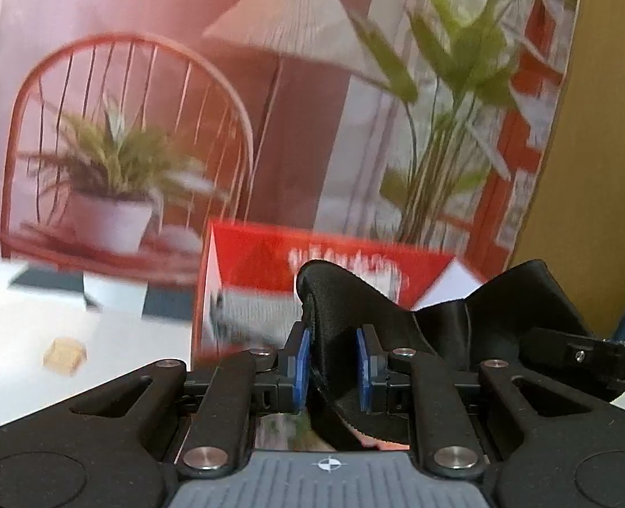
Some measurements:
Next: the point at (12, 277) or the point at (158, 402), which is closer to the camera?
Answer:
The point at (158, 402)
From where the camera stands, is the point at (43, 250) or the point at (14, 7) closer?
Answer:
The point at (14, 7)
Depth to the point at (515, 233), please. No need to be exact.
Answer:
Around 71 centimetres
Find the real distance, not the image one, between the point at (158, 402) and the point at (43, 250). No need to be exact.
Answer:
Around 66 centimetres
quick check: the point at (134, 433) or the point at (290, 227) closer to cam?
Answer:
The point at (134, 433)
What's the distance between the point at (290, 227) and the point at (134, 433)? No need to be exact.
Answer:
Around 59 centimetres
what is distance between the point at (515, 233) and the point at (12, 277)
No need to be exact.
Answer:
Around 80 centimetres
